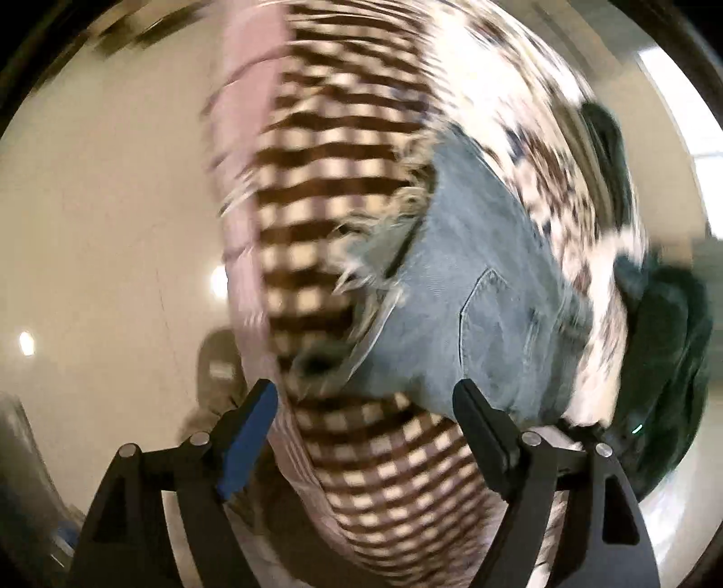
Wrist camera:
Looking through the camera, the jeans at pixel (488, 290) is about 199 millimetres away.
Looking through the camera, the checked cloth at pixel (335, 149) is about 169 millimetres away.
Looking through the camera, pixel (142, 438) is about 202 millimetres away.
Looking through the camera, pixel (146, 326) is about 210 millimetres away.
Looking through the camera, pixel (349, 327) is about 179 millimetres away.
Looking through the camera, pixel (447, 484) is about 221 millimetres away.
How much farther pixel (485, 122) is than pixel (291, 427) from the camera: 51 millimetres.
